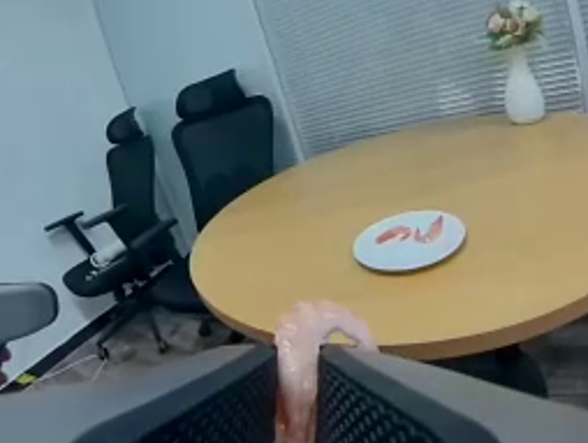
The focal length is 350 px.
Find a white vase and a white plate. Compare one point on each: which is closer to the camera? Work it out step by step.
White vase: pixel (522, 91), depth ≈ 77.5 cm
White plate: pixel (399, 253), depth ≈ 43.5 cm
Depths: 43.5 < 77.5
Closer: white plate
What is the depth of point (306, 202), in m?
0.755
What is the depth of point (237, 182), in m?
1.457
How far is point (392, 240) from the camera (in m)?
0.476
